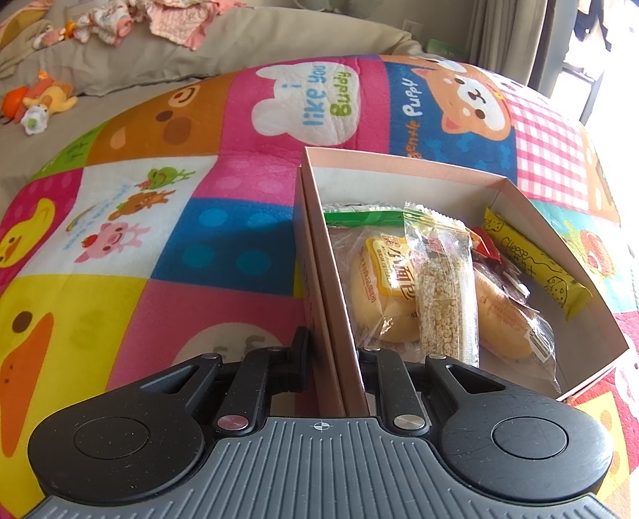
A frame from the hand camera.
Seen from the camera, pixel 155,486 lies at a depth of 37 millimetres.
The puffed-grain bar seen at 443,295 appears at a camera distance of 138 millimetres.
In camera coordinates, the yellow cheese stick seen at 535,263 has a depth of 186 millimetres.
The Euclidean distance from the puffed-grain bar seen at 443,295 to the yellow cheese stick seen at 535,263 measures 116 millimetres.
From where the picture was taken, pixel 421,184 is about 215 millimetres away.
Of pixel 320,273 and the pink cardboard box seen at 400,164, the camera is closer to pixel 320,273.
The estimated depth of pixel 225,360 from the camera is 155 millimetres.
From the lens, pixel 370,180 is about 208 millimetres away.
